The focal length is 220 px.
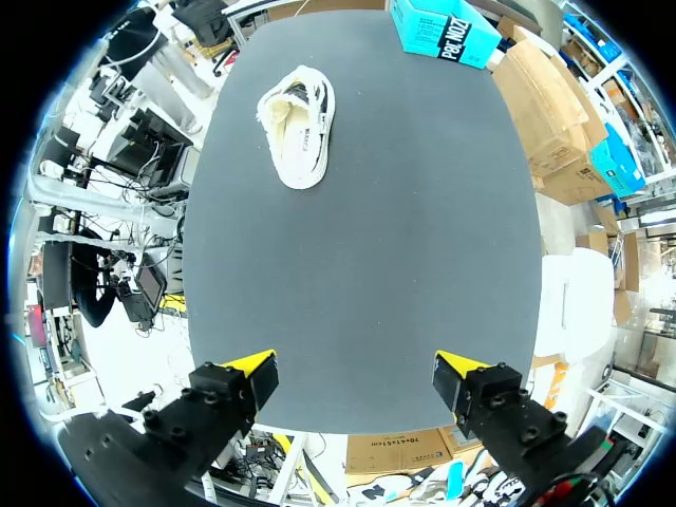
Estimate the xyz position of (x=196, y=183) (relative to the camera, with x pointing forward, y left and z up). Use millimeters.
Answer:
(337, 307, 171)

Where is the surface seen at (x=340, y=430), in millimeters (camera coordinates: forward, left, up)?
(323, 21, -290)

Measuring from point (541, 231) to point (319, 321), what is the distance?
1.502ft

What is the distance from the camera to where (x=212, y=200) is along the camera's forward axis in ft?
1.098

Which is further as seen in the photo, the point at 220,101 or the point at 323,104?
the point at 220,101

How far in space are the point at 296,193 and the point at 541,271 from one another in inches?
18.88

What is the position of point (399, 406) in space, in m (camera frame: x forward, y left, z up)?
(0.322, -0.082, -0.234)

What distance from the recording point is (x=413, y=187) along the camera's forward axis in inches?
12.87

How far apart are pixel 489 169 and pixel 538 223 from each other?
0.150 metres

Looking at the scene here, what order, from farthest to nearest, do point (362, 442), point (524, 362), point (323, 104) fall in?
point (362, 442)
point (524, 362)
point (323, 104)

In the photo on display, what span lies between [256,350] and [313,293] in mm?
142

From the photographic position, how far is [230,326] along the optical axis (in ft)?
1.081

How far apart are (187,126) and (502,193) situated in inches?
79.37

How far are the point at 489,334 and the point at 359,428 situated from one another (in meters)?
0.283

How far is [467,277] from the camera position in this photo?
0.323m

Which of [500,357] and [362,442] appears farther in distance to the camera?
[362,442]

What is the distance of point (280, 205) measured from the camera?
1.087ft

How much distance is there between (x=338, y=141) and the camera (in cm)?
33.1

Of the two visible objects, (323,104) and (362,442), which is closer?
(323,104)

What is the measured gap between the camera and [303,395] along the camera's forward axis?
32.5 cm

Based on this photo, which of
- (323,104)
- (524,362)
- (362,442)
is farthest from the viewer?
(362,442)

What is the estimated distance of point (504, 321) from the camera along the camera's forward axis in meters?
0.321

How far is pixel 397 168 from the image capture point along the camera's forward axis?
32.8 centimetres
